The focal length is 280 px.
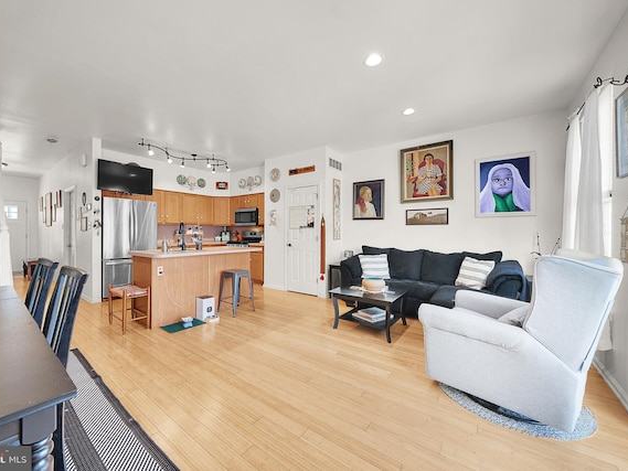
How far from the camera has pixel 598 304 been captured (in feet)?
4.86

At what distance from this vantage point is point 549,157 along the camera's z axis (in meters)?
3.60

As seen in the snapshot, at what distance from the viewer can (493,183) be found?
12.9ft

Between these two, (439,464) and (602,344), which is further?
(602,344)

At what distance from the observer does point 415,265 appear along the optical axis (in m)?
4.26

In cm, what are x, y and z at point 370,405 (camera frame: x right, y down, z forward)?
(38, 116, 189)

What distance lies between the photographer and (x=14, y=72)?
2461 mm

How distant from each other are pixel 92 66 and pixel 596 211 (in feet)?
14.3

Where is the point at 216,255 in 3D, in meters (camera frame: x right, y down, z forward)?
(-1.42, 0.29, 3.96)

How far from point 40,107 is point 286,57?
3.11m

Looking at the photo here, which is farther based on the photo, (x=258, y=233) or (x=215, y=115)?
(x=258, y=233)

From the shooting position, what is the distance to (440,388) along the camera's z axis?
208 centimetres

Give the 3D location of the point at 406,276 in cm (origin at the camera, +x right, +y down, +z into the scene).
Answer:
(141, 63, 426)

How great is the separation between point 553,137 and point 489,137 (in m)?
0.69

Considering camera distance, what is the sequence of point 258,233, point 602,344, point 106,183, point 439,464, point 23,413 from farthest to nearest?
point 258,233 → point 106,183 → point 602,344 → point 439,464 → point 23,413

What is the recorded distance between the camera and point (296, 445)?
1.53m

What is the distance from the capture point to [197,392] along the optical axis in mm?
1989

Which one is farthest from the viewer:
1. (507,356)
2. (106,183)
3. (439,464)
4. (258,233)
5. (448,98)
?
(258,233)

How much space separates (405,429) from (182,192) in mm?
5944

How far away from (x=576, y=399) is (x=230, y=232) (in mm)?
6800

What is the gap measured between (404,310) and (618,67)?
9.66 ft

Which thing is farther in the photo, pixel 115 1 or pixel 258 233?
pixel 258 233

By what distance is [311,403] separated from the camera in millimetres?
1892
